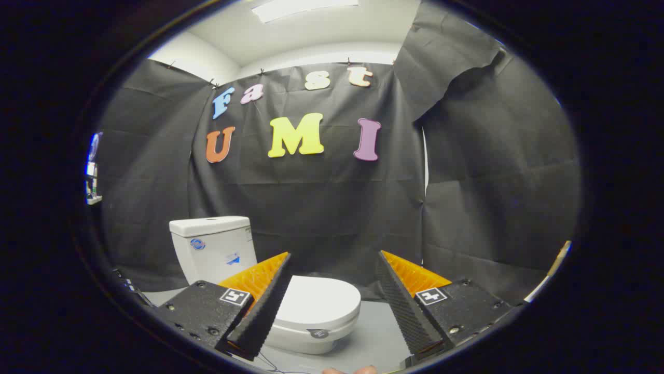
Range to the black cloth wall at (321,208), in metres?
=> 1.077
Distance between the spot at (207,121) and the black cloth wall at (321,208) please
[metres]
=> 1.451
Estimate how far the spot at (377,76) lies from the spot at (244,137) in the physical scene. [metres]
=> 1.208
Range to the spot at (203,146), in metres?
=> 1.094
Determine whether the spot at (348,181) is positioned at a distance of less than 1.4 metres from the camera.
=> yes
